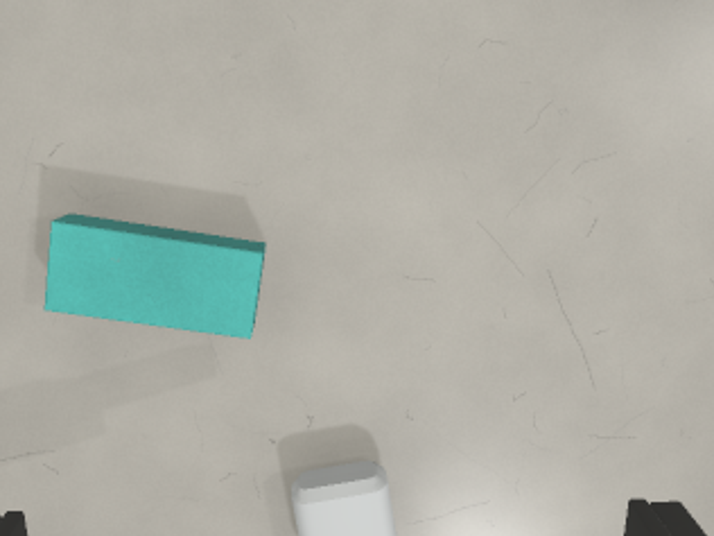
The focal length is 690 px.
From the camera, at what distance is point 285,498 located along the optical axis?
20.4 cm

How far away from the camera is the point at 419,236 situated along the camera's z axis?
0.623 ft

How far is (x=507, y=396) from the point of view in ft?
0.663

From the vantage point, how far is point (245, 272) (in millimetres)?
174

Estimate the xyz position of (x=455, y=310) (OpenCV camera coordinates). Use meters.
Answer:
(0.028, 0.012, 0.195)

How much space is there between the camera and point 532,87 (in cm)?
18.3

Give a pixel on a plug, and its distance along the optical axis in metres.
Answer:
(346, 525), 0.190 metres

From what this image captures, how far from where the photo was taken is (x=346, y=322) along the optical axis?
19.4 cm

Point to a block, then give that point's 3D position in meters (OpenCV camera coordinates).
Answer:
(154, 274), at (-0.051, 0.002, 0.172)

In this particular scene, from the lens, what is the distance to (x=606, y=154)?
189mm

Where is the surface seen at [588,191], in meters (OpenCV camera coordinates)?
(0.064, -0.021, 0.190)

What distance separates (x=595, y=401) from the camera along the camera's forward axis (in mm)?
204
